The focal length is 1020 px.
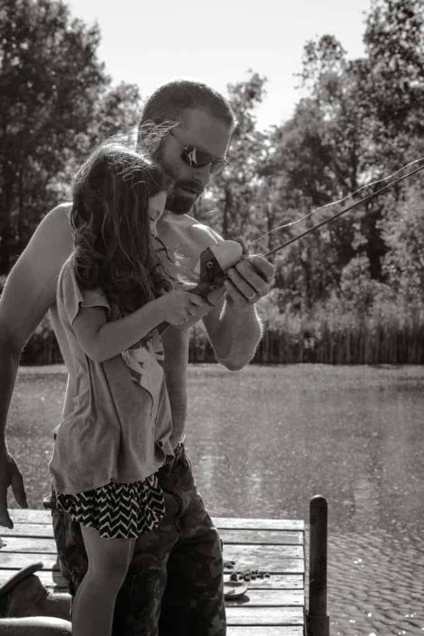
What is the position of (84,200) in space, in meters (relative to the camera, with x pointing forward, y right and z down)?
(2.01, -0.25, -0.23)

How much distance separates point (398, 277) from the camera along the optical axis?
27.7 m

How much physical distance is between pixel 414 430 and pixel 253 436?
184cm

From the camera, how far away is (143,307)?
1.93 m

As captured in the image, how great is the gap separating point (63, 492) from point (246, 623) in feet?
4.88

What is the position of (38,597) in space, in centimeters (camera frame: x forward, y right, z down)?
(296, -50, 81)

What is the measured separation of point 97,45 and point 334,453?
26.4 meters

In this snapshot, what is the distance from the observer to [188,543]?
2301 mm

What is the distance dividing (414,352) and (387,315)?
3.57 ft

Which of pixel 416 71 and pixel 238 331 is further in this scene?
pixel 416 71

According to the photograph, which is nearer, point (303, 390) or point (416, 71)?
point (303, 390)

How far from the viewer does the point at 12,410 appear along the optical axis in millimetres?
12016

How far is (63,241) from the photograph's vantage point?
2.17 metres

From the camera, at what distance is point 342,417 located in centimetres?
1157

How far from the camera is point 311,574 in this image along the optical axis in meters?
3.97

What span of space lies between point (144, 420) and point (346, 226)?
108ft

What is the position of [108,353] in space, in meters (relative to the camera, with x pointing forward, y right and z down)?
(1.94, -0.20, 0.07)

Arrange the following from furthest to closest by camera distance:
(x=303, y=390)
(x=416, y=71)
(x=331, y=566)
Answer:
(x=416, y=71)
(x=303, y=390)
(x=331, y=566)

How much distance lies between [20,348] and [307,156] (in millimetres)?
34933

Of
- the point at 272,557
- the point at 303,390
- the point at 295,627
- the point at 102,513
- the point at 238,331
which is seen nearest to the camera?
the point at 102,513

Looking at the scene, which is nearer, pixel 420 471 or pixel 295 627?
pixel 295 627

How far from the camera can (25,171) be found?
31.3 metres

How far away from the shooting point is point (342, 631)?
4977 mm
